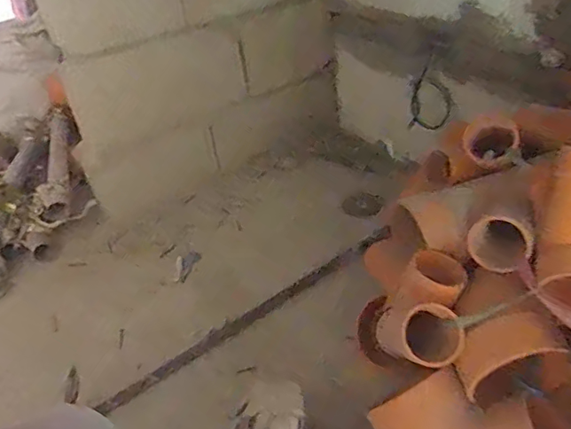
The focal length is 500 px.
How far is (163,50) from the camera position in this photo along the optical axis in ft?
3.667

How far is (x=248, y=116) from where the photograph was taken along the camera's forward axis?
129.6 centimetres

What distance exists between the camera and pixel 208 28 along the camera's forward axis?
115.2 centimetres

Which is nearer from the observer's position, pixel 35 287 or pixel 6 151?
pixel 35 287

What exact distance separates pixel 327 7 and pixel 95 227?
2.542ft

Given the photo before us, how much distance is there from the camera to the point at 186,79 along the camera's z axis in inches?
46.49

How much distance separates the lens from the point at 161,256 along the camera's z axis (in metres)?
1.107

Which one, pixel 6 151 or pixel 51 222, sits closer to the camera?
pixel 51 222

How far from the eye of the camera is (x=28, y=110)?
5.384 ft

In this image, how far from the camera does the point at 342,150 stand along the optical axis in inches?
53.26

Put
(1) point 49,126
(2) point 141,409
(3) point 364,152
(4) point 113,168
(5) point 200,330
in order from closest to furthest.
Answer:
(2) point 141,409, (5) point 200,330, (4) point 113,168, (3) point 364,152, (1) point 49,126

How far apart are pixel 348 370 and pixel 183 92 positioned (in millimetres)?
750

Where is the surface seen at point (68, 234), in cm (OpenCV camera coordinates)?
(-49.2, 4.5, 113.6)

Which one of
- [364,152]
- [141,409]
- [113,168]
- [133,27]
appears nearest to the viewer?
[141,409]

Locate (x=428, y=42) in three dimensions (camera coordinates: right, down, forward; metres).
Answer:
(0.358, -0.431, 1.251)

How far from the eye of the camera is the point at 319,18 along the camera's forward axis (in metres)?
1.261

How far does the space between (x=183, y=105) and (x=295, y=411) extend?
0.818m

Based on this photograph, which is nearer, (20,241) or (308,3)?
(20,241)

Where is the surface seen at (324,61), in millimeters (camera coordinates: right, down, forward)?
(104, -402, 1316)

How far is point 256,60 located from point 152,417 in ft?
2.786

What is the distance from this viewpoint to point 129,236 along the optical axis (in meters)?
1.142

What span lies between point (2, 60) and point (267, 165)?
3.026 ft

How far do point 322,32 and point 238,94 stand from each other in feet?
0.883
